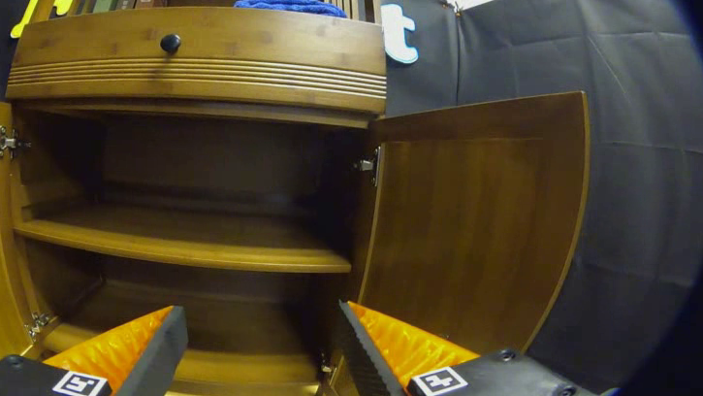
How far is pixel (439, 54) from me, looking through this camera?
about 45.2 inches
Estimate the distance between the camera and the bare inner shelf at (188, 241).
about 17.2 inches
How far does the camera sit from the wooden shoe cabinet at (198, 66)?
about 12.2 inches
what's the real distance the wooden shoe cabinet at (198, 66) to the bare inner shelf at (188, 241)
about 11.9 inches
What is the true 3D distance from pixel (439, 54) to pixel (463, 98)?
about 8.8 inches
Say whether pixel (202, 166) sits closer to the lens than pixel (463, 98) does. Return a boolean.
true
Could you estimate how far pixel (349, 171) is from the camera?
about 20.1 inches
